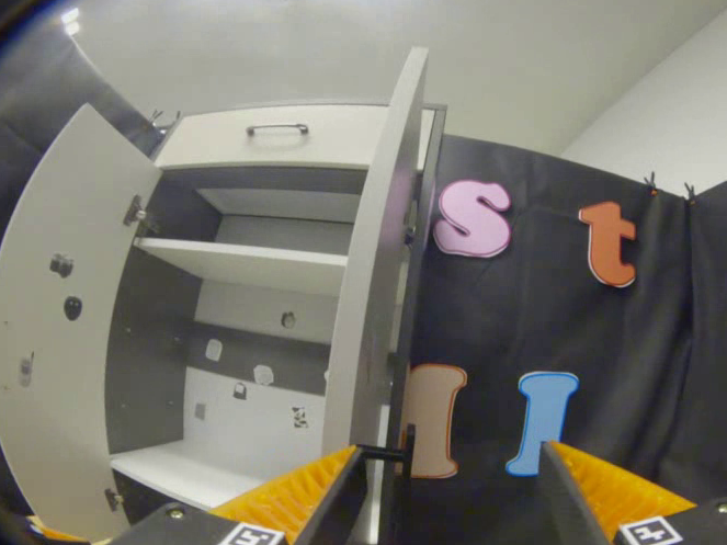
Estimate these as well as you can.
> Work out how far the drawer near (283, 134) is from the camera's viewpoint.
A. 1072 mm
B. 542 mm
B
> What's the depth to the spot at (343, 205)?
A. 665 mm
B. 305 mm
A
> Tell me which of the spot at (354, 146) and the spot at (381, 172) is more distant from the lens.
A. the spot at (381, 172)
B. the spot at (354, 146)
B
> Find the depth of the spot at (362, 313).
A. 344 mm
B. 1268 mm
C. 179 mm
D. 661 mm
C
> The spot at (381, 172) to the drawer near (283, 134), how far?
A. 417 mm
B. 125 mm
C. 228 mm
A
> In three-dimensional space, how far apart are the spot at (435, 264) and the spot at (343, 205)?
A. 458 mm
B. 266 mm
B
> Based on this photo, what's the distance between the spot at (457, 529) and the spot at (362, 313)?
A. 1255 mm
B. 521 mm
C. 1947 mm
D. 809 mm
D
